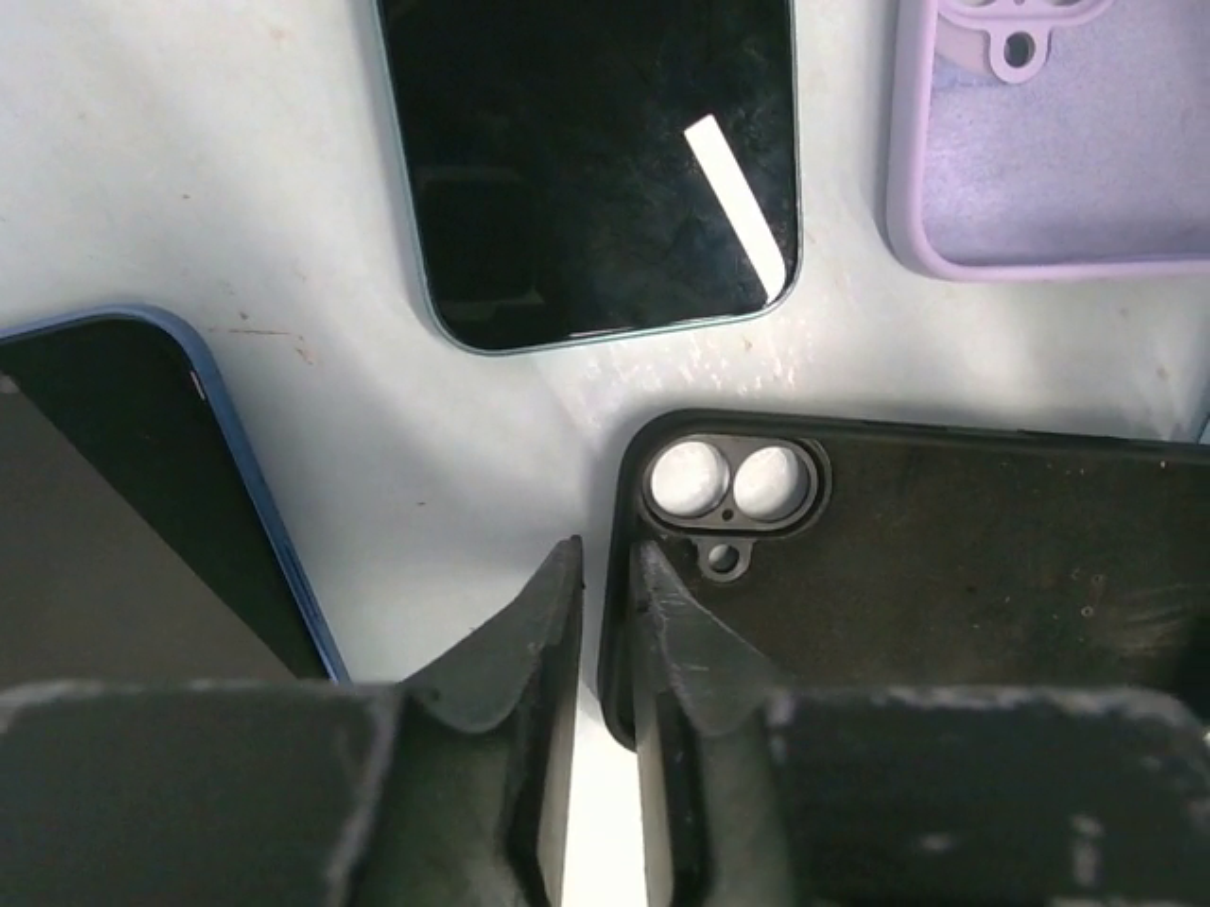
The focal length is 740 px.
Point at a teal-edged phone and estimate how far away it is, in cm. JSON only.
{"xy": [596, 159], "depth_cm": 12.9}
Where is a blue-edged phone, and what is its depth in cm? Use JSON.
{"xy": [114, 513], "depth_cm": 12.5}
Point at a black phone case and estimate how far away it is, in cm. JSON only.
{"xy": [946, 588], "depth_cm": 17.0}
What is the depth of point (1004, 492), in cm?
16.6
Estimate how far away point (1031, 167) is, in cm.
14.8
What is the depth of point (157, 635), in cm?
13.2
